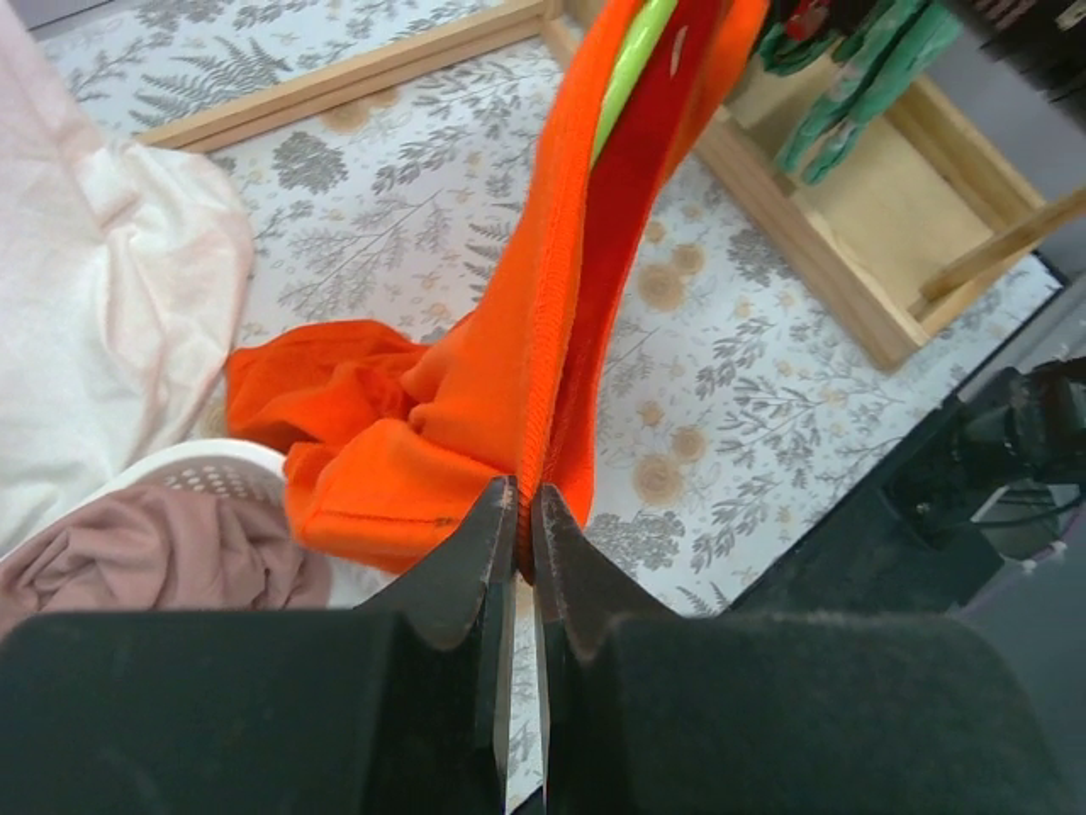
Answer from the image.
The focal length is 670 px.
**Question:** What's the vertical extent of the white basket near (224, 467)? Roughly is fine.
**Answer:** 9 centimetres.

